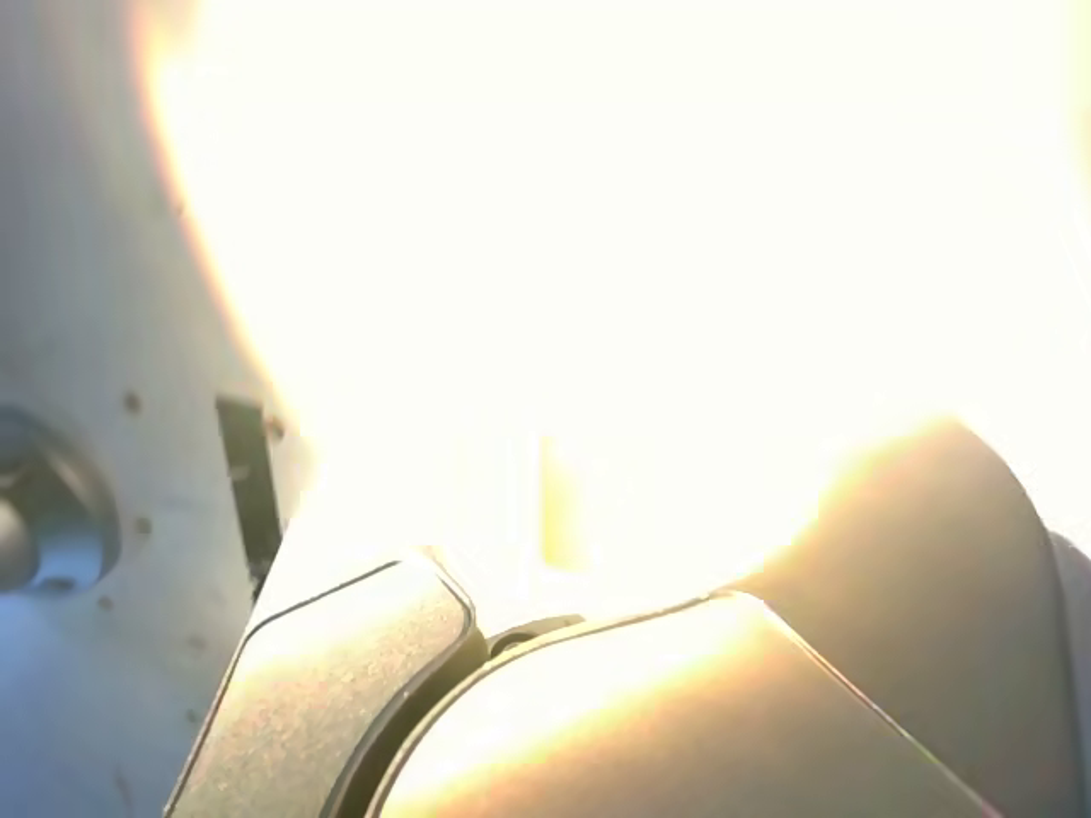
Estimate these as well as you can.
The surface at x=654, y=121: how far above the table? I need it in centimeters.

It's 2.7 centimetres up.

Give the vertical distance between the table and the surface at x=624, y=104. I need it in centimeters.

It's 2.3 centimetres up.

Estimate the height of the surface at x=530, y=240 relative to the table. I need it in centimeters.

It's 2.7 centimetres up.

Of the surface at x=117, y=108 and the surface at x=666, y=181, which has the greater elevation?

It's the surface at x=666, y=181.

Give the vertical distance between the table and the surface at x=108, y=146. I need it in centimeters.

It's 0.0 centimetres up.

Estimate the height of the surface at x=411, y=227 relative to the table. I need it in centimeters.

It's 2.2 centimetres up.

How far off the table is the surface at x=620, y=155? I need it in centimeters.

Its height is 2.7 centimetres.

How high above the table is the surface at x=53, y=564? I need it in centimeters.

It's 2.0 centimetres up.

